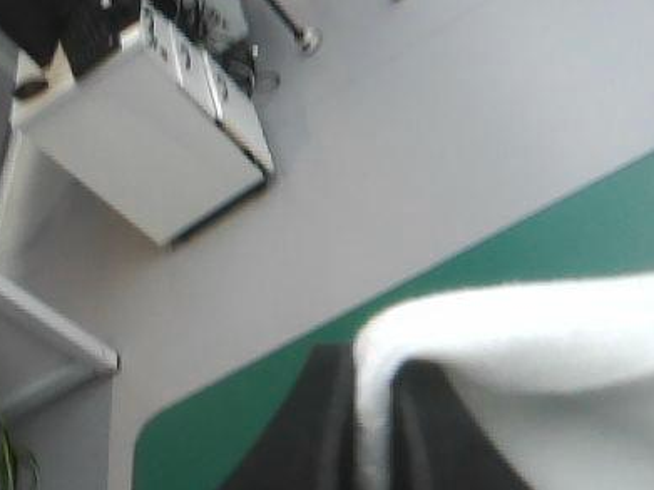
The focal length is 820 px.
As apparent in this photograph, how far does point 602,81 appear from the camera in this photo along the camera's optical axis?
192.2 cm

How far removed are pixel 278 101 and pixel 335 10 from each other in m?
0.426

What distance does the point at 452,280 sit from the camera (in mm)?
711

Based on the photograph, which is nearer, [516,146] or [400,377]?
[400,377]

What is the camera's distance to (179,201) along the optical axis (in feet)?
7.865

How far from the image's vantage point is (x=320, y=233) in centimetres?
215.8

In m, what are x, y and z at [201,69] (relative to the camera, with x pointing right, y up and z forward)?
(-0.364, 0.511, 2.394)

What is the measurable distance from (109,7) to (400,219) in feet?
2.991

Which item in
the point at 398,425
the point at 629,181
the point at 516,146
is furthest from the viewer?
the point at 516,146

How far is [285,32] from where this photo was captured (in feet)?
9.648

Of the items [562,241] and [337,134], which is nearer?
[562,241]

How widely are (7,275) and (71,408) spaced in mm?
854

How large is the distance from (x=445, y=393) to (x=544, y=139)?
1896 mm

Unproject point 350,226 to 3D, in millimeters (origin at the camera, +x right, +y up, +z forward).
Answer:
(60, 47, 2108)

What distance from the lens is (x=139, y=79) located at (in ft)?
6.894

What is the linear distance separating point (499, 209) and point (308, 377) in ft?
5.906

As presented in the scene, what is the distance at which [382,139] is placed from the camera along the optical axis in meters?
2.252

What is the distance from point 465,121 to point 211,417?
58.51 inches

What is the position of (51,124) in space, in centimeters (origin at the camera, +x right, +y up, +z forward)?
(-69.9, 30.9, 213.4)

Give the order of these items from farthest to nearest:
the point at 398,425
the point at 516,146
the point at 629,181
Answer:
the point at 516,146
the point at 629,181
the point at 398,425

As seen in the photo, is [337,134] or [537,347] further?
[337,134]

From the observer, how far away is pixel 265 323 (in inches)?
81.41

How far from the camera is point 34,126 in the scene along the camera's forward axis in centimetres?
213.1
